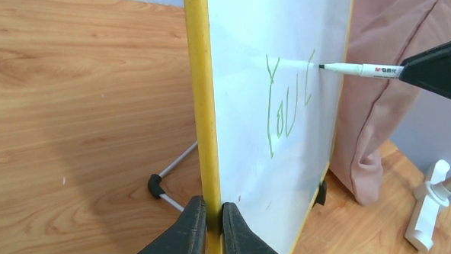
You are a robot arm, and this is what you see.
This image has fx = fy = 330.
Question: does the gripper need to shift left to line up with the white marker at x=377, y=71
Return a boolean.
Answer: false

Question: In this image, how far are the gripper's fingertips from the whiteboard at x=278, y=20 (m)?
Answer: approximately 0.097 meters

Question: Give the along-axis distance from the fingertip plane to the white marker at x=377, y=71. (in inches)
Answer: approximately 5.8 inches

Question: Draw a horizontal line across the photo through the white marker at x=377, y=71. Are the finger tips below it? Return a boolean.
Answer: true

